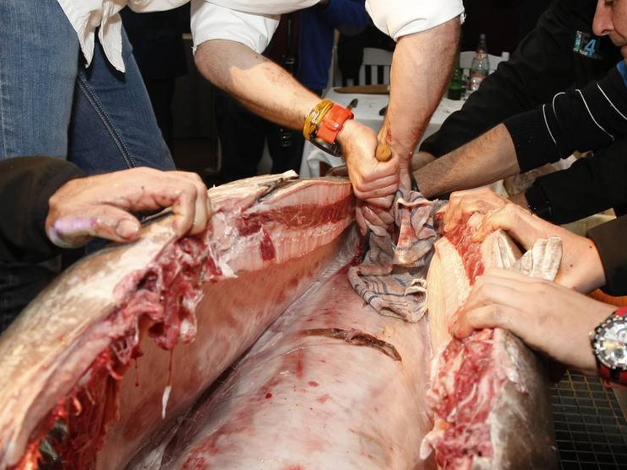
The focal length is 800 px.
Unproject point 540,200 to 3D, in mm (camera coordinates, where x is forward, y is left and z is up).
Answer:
(2675, -774, 119)

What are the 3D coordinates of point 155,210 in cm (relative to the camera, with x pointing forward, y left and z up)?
(123, 24, 4)

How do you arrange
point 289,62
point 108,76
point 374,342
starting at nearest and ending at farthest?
point 374,342, point 108,76, point 289,62

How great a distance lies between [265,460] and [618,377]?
0.57m

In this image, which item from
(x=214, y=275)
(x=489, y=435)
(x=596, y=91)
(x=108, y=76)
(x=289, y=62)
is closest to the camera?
(x=489, y=435)

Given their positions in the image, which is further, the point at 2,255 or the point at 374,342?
the point at 374,342

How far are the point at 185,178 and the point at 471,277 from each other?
26.1 inches

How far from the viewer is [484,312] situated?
1.25m

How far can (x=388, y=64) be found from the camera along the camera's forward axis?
6223 millimetres

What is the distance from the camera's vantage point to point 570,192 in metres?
2.63

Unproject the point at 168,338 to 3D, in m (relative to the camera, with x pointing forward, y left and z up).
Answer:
(1.15, 0.21, -0.15)

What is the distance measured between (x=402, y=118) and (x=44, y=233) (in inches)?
41.6

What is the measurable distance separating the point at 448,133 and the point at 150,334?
6.70 ft

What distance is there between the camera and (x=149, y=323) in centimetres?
110

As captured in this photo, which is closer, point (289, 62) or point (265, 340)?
point (265, 340)

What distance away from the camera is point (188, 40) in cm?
693

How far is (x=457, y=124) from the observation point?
3.01m

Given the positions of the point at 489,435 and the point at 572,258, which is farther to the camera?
the point at 572,258

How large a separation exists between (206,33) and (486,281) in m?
1.37

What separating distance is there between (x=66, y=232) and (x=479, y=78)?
3.67 meters

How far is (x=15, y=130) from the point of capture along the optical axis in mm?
1655

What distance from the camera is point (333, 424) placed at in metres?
1.38

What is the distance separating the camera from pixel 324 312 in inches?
68.7
